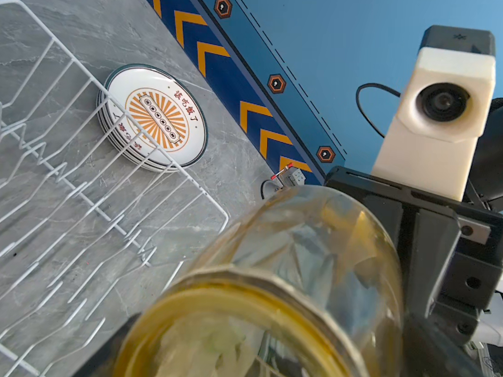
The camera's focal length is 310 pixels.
[INFO] side offset the dish rack near (18, 238): left 11 in
